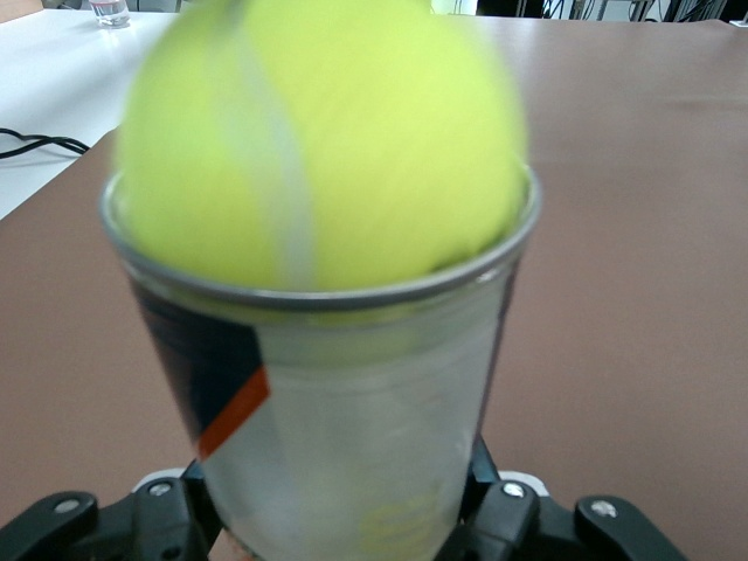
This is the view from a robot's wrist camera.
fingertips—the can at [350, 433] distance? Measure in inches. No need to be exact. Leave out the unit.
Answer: 3
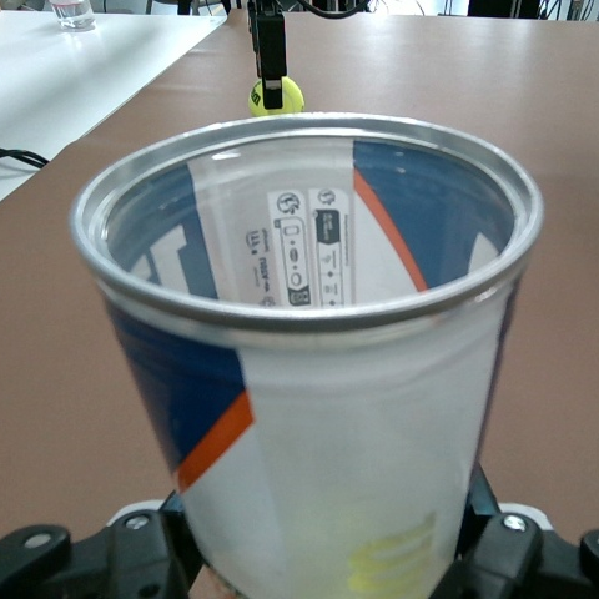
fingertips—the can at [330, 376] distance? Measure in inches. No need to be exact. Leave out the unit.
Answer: 4
